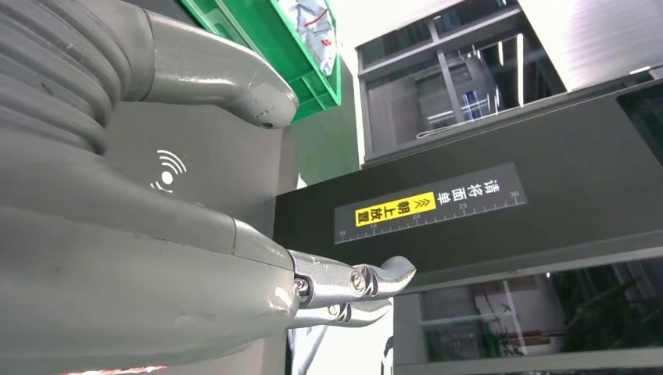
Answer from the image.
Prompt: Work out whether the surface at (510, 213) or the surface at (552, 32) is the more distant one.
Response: surface at (552, 32)

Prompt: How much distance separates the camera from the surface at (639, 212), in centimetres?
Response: 24.1

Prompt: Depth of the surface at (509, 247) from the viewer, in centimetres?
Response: 26.9

